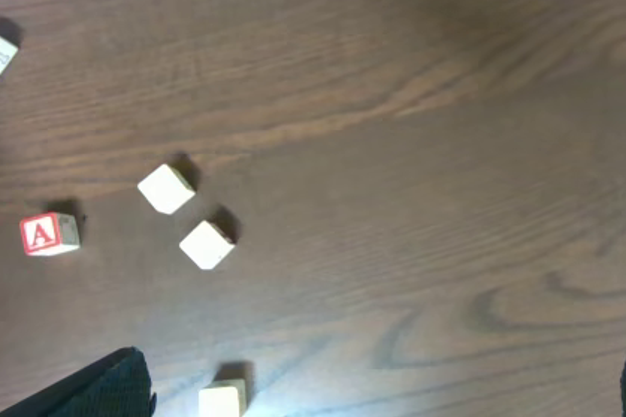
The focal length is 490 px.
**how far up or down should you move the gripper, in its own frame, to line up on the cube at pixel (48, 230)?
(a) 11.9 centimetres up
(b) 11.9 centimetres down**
b

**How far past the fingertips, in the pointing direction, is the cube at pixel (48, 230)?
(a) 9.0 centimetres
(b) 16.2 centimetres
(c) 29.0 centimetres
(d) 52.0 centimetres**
c

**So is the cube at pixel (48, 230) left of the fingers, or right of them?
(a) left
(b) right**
a

